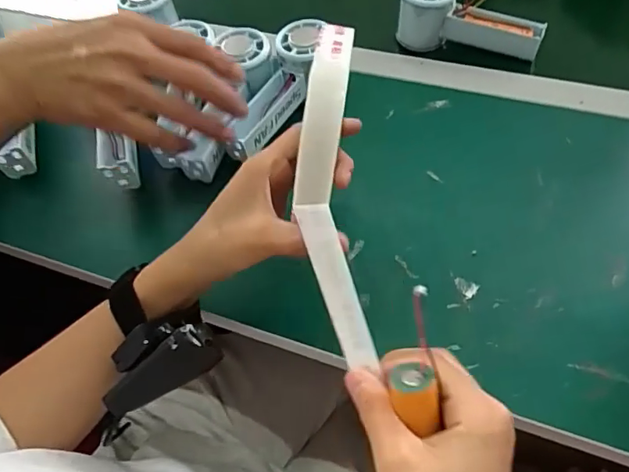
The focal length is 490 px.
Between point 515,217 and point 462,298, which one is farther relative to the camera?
point 515,217

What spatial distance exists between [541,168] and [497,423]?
273 mm

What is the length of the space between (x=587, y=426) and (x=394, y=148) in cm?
26.7

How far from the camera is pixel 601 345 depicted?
1.058 ft

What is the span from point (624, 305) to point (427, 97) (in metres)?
0.26

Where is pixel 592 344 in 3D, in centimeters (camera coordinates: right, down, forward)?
(18.7, 7.3, 32.3)

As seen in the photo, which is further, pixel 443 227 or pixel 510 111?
pixel 510 111

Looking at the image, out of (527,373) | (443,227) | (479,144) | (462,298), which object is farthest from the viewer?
(479,144)

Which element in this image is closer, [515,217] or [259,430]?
[515,217]

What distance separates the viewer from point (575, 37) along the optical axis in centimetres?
77.1

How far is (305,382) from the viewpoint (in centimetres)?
51.4

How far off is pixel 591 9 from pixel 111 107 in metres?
0.72

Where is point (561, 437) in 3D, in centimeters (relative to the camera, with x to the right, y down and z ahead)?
(15.4, 12.5, 30.0)

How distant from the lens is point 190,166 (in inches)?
16.86

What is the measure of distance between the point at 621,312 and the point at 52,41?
43.0cm

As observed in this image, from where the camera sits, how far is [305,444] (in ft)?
1.68

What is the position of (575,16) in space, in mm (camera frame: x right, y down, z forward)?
(402, -339, 741)

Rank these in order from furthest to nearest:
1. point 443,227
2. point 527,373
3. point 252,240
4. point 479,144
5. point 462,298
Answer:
point 479,144 > point 443,227 > point 462,298 > point 527,373 > point 252,240

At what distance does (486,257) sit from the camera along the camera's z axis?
37.3cm

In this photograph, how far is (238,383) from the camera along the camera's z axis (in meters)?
0.51

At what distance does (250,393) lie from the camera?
1.677 feet

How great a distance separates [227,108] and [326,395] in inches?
11.86

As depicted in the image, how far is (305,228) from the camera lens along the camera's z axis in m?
0.27
